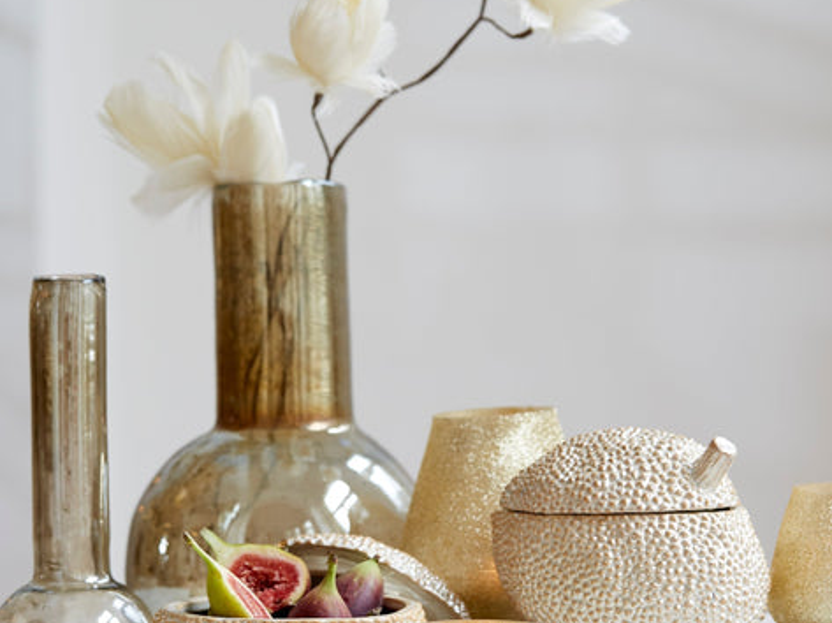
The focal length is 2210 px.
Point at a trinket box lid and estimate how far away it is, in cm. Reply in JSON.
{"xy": [627, 476], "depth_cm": 113.6}
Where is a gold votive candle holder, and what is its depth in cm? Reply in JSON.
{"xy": [472, 495], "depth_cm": 127.3}
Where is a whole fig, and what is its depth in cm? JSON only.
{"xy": [322, 599], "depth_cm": 111.3}
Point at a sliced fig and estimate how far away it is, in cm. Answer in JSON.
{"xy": [262, 569], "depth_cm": 117.2}
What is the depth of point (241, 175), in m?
1.436
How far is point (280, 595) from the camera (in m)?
1.157
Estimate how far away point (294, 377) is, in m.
1.391
